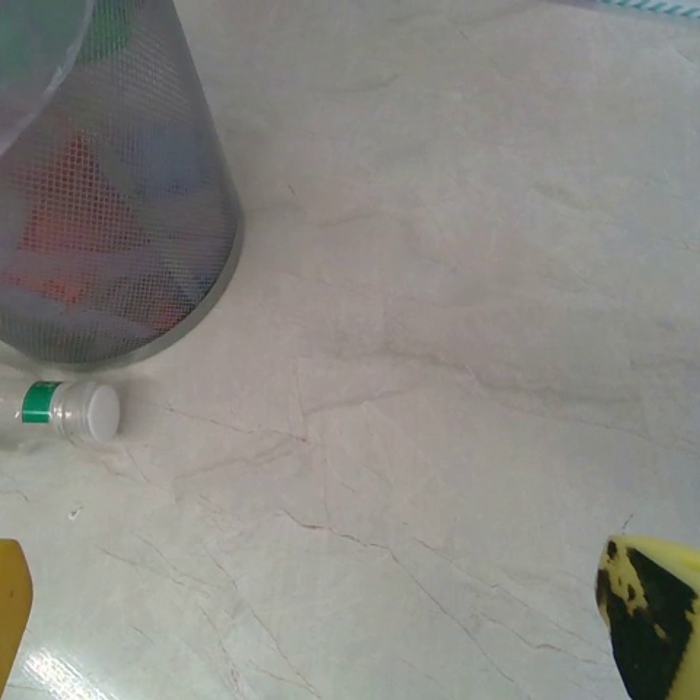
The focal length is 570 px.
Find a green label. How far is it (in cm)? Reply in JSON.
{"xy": [35, 411], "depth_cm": 35.7}
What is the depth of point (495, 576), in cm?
31.4
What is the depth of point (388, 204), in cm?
42.6
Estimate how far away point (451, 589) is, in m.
0.32
